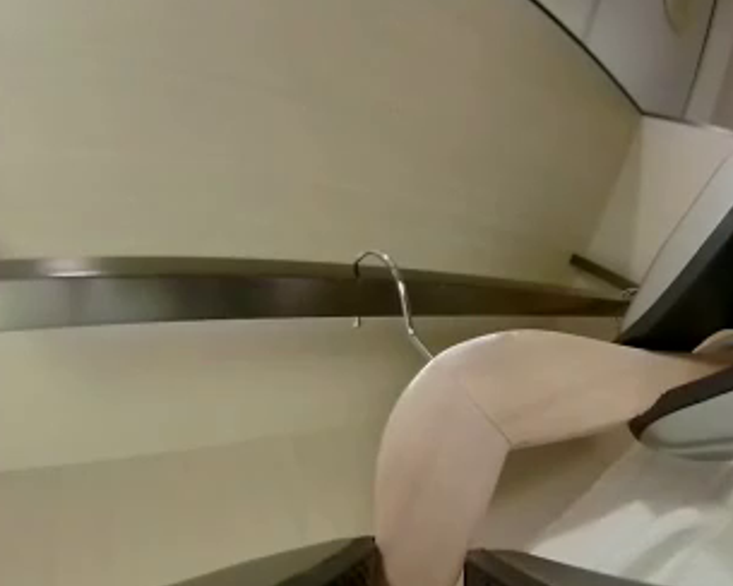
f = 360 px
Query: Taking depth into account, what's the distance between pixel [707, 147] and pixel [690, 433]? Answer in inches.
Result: 23.3 inches
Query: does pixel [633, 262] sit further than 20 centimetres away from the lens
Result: yes
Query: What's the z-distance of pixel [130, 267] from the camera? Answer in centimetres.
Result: 12.0 centimetres
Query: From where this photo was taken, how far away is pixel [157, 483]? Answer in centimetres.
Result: 32.5 centimetres
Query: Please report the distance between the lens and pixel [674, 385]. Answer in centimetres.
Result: 9.1 centimetres
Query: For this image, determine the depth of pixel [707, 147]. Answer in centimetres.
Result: 40.2 centimetres
